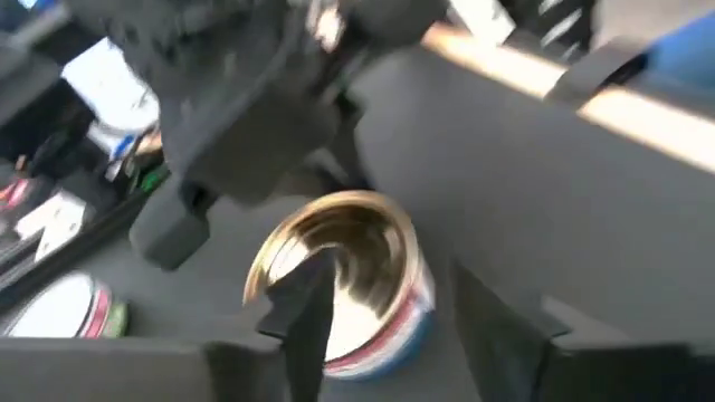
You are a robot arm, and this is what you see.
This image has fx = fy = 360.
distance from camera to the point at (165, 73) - 12.8 cm
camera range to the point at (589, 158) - 19.5 cm
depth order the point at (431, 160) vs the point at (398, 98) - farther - The point at (398, 98)
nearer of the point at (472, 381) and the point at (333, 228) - The point at (472, 381)
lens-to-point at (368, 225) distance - 17.8 cm
